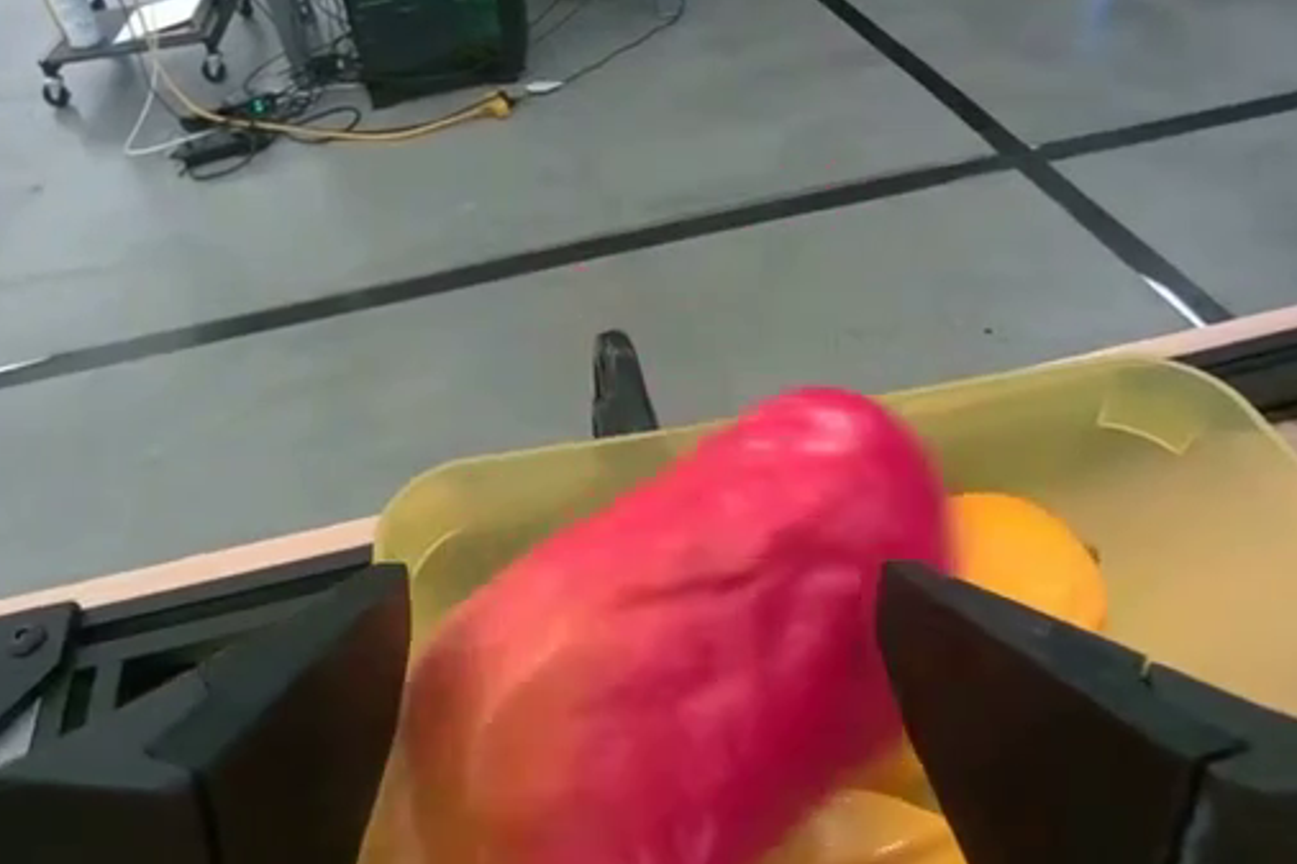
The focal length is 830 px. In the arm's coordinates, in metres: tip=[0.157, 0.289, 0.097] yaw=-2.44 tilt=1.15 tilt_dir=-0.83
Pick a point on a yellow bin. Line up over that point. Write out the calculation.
Yellow bin: pixel (1190, 406)
Spot straight below the gripper: (656, 607)
Gap right in the image ≈ 0.122 m
Gap up in the image ≈ 0.072 m
Image right, in the arm's axes = (cos(yaw), sin(yaw)) = (cos(-2.44), sin(-2.44)) = (-0.764, -0.645)
Image up, in the arm's axes = (-sin(yaw), cos(yaw)) = (0.645, -0.764)
Move = gap right · image right + gap up · image up = 0.122 · (-0.764, -0.645) + 0.072 · (0.645, -0.764) = (-0.047, -0.134) m
Target = tip + move = (0.157, 0.289) + (-0.047, -0.134) = (0.110, 0.155) m
Length of the move = √((-0.047)² + (-0.134)²) = 0.142 m
Lined up before moving (within 0.02 m)? 0.142 ≥ 0.02, so no
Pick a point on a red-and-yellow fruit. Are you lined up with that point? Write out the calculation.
Red-and-yellow fruit: pixel (680, 624)
Spot straight below the gripper: (656, 607)
Gap right in the image ≈ 0.003 m
Gap up in the image ≈ -0.001 m
Image right, in the arm's axes = (cos(yaw), sin(yaw)) = (cos(-2.44), sin(-2.44)) = (-0.764, -0.645)
Image up, in the arm's axes = (-sin(yaw), cos(yaw)) = (0.645, -0.764)
Move = gap right · image right + gap up · image up = 0.003 · (-0.764, -0.645) + (-0.001) · (0.645, -0.764) = (-0.003, -0.001) m
Target = tip + move = (0.157, 0.289) + (-0.003, -0.001) = (0.154, 0.288) m
Length of the move = √((-0.003)² + (-0.001)²) = 0.003 m
Lined up (within 0.02 m)? 0.003 < 0.02, so yes
